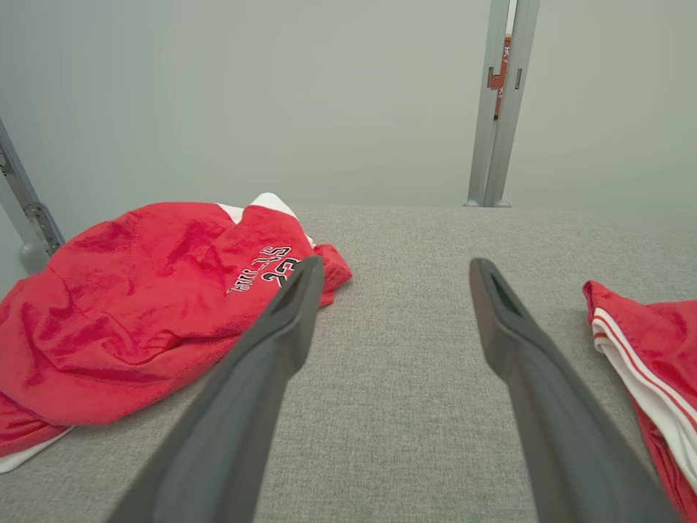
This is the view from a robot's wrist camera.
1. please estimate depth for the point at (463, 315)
10 in.
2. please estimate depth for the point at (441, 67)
24 in.
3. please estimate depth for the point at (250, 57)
25 in.
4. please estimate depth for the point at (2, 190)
24 in.
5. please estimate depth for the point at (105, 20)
25 in.
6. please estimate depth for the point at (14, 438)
8 in.
